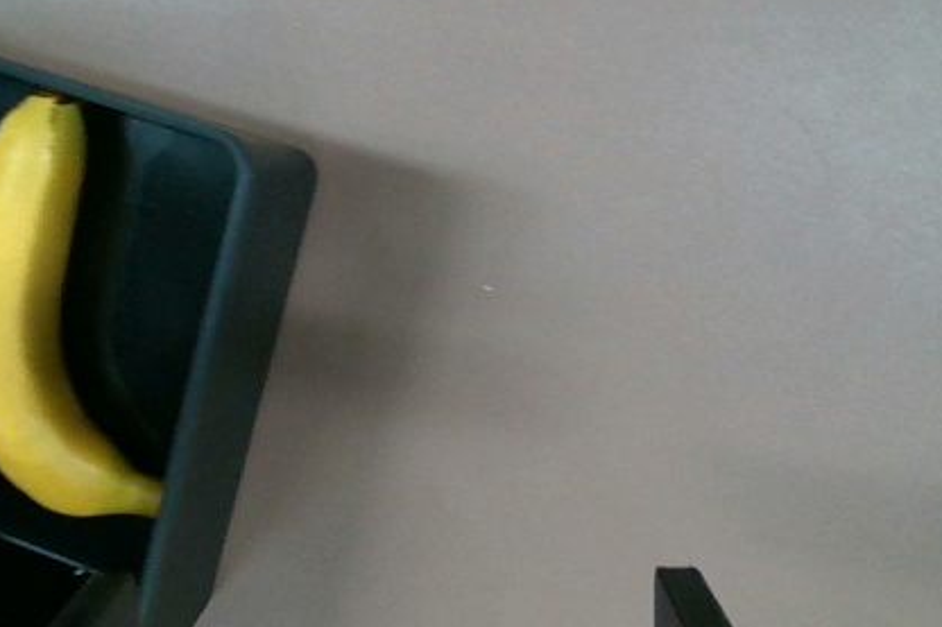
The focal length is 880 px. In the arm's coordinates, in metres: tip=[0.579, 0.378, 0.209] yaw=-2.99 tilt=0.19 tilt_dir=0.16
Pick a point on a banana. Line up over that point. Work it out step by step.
Banana: pixel (39, 435)
Spot straight below the gripper: (521, 353)
Gap right in the picture ≈ -0.197 m
Gap up in the picture ≈ -0.032 m
Picture right, in the arm's axes = (cos(yaw), sin(yaw)) = (cos(-2.99), sin(-2.99)) = (-0.989, -0.151)
Picture up, in the arm's axes = (-sin(yaw), cos(yaw)) = (0.151, -0.989)
Move = gap right × picture right + gap up × picture up = -0.197 × (-0.989, -0.151) + (-0.032) × (0.151, -0.989) = (0.190, 0.061) m
Target = tip + move = (0.579, 0.378) + (0.190, 0.061) = (0.769, 0.439) m
Distance to move = √(0.190² + 0.061²) = 0.200 m
Lined up to begin with (within 0.02 m)? 0.200 ≥ 0.02, so no
